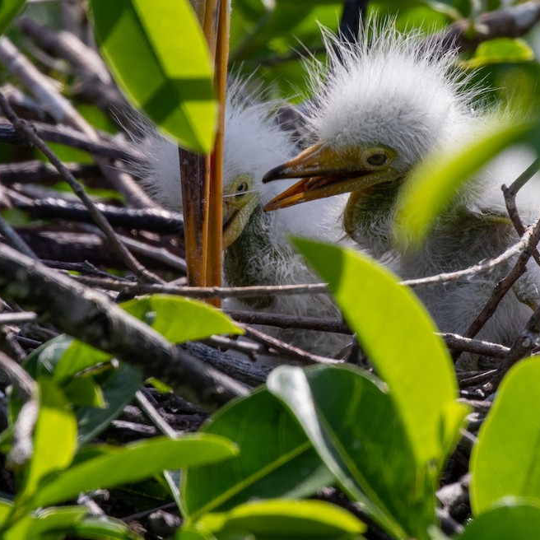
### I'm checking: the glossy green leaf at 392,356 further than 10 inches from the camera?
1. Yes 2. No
1

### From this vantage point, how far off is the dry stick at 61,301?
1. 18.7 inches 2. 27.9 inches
1

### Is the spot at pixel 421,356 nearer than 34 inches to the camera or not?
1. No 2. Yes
2

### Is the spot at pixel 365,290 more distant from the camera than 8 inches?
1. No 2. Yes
2

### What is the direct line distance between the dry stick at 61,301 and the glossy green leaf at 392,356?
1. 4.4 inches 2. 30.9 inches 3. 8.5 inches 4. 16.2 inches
1

